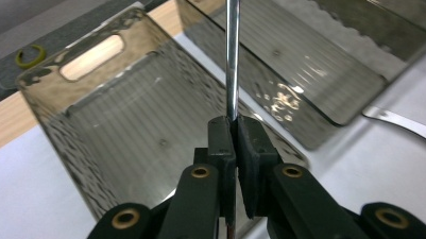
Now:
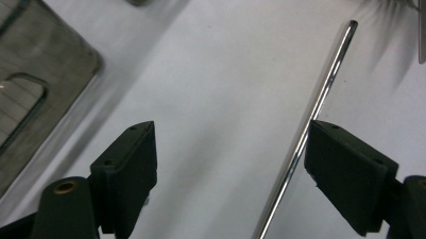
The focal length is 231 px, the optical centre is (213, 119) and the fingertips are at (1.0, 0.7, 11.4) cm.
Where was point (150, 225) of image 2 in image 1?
out of view
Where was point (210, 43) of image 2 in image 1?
[358, 187]
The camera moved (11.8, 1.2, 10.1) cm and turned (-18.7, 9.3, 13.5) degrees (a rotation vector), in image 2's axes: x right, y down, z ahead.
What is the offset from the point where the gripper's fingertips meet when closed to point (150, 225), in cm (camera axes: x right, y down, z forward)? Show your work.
Same point in image 1: out of view, so can't triangulate
Depth by eye ≈ 15.5 cm
Right of the camera = (x - centre x) · depth / focal length = (150 - 213) · 15.5 / 231 = -4.2 cm
Down from the camera = (y - centre y) · depth / focal length = (225 - 119) · 15.5 / 231 = 7.1 cm
Offset = (right, down, depth) - fingertips = (-4.2, 7.1, 15.5) - (1.0, 0.7, 11.4) = (-5.2, 6.4, 4.1) cm
Is that point where the fingertips would close? no
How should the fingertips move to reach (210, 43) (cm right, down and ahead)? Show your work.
Same point in image 1: (358, 187)
Lens distortion: small
Corrected for the turn = (358, 187) rotated by (18.7, -9.3, -13.5) degrees = (310, 80)
Shift in x = 310 - 210 = 100 px
Pixels from centre = 310 - 213 = 97 px
Depth = (focal length · move right - pixels from centre · move ahead) / shift = (231 · 11.8 - 97 · 10.1) / 100 = (2725.8 - 979.7) / 100 = 1746.1 / 100 = 17.5 cm
Right of the camera = (x - centre x) · depth / focal length = (210 - 213) · 17.5 / 231 = -0.2 cm
Down from the camera = (y - centre y) · depth / focal length = (43 - 119) · 17.5 / 231 = -5.8 cm
Offset = (right, down, depth) - fingertips = (-0.2, -5.8, 17.5) - (1.0, 0.7, 11.4) = (-1.2, -6.5, 6.1) cm
Is that point where the fingertips would close? no
